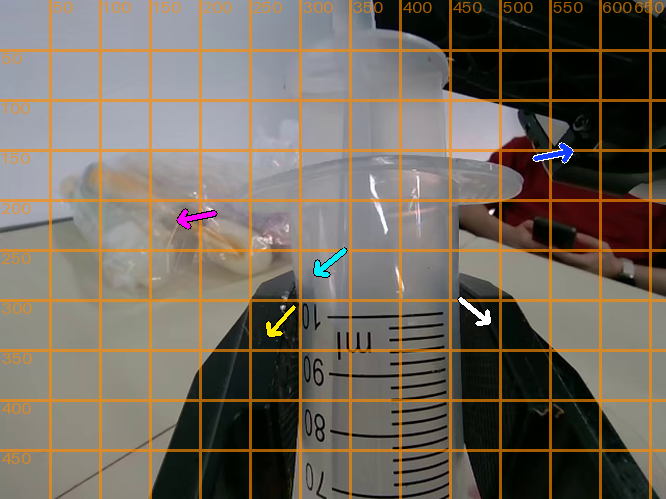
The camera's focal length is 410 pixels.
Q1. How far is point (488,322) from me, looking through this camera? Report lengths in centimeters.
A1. 7.1 cm

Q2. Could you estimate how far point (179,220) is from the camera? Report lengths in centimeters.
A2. 38.7 cm

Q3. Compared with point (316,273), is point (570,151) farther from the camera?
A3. Yes

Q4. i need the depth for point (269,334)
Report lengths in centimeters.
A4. 7.0 cm

